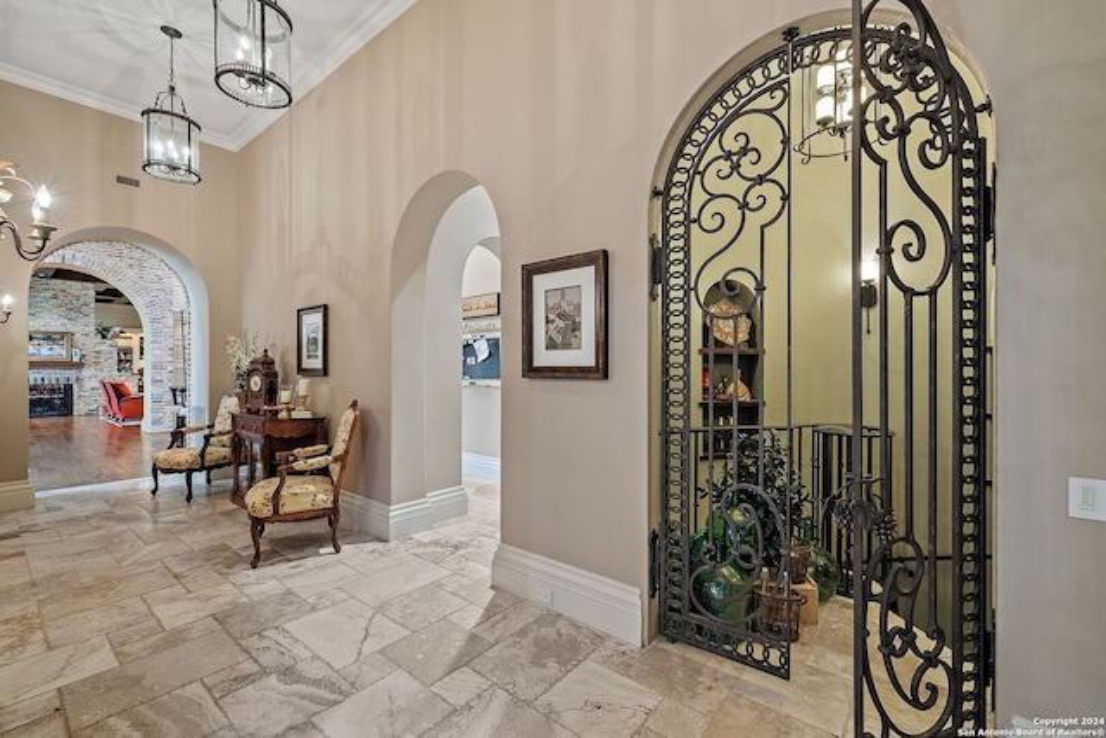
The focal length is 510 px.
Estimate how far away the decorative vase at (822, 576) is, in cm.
289.6
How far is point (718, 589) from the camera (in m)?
2.42
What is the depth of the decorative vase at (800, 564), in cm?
265.8
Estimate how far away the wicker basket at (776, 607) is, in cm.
239.3
